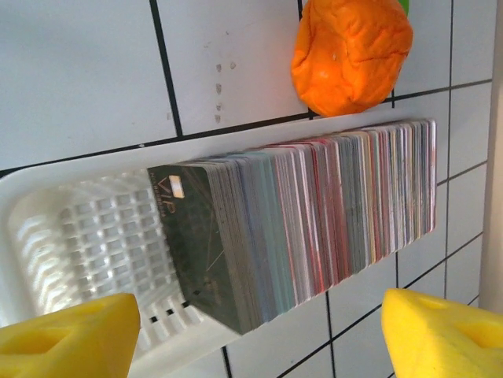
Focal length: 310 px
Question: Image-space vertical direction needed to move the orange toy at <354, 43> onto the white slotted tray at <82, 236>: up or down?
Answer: Down.

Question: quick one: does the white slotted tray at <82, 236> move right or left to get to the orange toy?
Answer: Right.

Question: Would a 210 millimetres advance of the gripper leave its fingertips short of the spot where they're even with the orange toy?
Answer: No.

